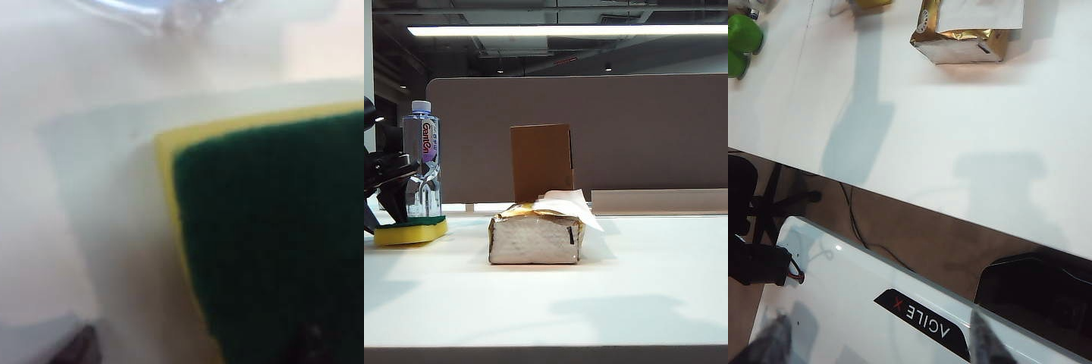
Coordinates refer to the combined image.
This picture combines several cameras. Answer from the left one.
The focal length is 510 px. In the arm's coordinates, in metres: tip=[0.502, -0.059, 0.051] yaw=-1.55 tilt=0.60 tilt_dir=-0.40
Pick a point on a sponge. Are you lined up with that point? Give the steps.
Sponge: pixel (357, 245)
Going straight down, the gripper lands at: (187, 332)
Error right in the image ≈ 0.029 m
Error up in the image ≈ 0.019 m
Image right, in the arm's axes = (cos(yaw), sin(yaw)) = (cos(-1.55), sin(-1.55)) = (0.021, -1.000)
Image up, in the arm's axes = (-sin(yaw), cos(yaw)) = (1.000, 0.021)
Move = error right × image right + error up × image up = 0.029 × (0.021, -1.000) + 0.019 × (1.000, 0.021) = (0.020, -0.029) m
Target = tip + move = (0.502, -0.059) + (0.020, -0.029) = (0.522, -0.088) m
Distance to move = √(0.020² + (-0.029)²) = 0.035 m
Lined up (within 0.02 m)? 0.035 ≥ 0.02, so no
